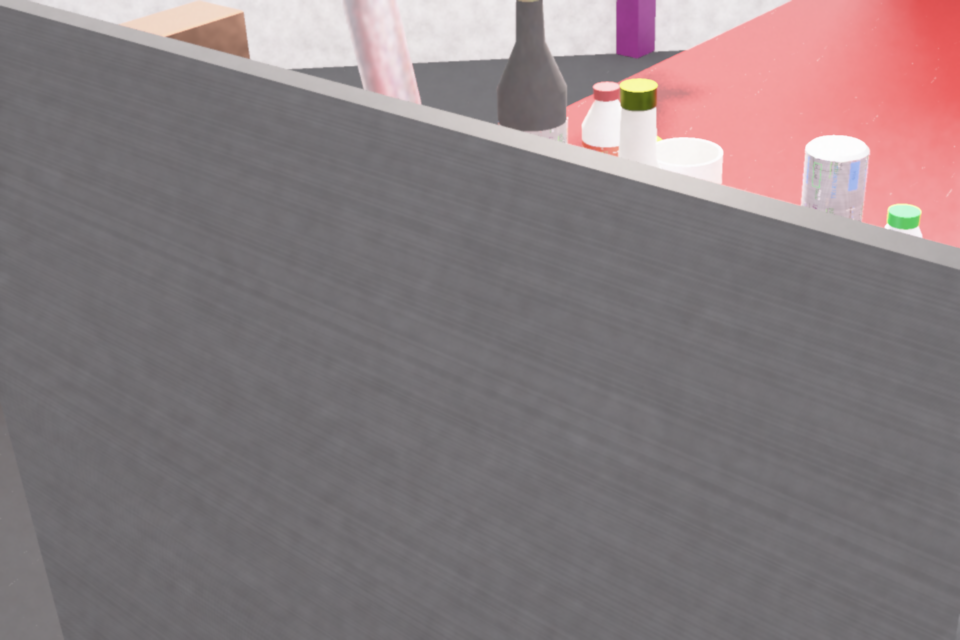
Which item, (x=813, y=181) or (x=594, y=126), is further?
(x=594, y=126)

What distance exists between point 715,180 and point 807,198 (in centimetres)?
10.9

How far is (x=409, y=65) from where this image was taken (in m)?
1.413

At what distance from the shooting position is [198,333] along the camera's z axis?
3.269ft

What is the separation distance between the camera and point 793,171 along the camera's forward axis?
1.643m

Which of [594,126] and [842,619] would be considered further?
[594,126]

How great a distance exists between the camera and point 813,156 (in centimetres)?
138.2

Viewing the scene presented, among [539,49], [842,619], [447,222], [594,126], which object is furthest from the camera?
[594,126]

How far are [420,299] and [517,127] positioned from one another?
629mm

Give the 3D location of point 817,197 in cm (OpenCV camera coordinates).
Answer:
(36.2, -13.1, 139.7)

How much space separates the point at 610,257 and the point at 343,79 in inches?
151.82

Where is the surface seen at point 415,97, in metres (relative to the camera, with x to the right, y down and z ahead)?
(-0.071, -0.245, 1.435)

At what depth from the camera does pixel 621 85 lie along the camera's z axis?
3.475 ft

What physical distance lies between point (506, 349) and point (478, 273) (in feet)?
0.159

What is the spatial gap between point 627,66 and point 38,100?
355.9 cm

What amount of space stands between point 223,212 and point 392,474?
0.217 m

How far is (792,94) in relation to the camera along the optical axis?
1.886 metres

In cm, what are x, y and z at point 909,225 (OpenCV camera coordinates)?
(40.8, -9.0, 123.6)

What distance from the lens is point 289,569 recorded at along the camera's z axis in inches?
41.39

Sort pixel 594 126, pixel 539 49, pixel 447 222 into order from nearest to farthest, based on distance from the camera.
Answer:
pixel 447 222, pixel 539 49, pixel 594 126

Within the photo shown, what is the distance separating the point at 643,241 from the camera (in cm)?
66.3

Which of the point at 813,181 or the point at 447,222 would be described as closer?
the point at 447,222

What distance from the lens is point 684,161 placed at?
1527 mm
